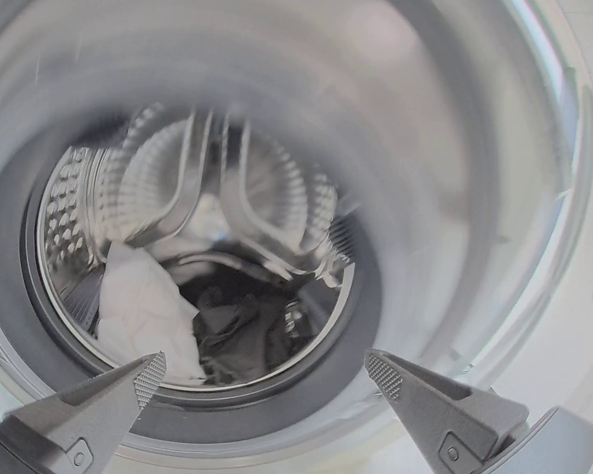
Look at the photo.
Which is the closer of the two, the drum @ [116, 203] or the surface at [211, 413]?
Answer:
The surface at [211, 413]
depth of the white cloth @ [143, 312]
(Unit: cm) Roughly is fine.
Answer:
26 cm
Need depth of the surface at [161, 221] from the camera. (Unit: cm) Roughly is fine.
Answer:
32 cm
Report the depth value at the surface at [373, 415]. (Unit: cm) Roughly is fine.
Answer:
20 cm
